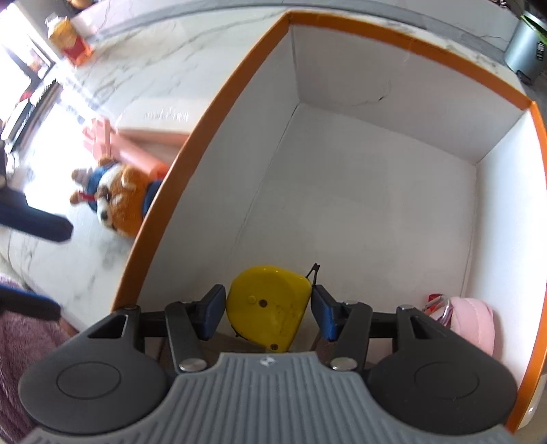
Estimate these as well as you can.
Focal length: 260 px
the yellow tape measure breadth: 4.0 cm
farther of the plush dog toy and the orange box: the plush dog toy
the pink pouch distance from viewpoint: 10.9 cm
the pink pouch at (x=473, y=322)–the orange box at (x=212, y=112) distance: 19.7 cm
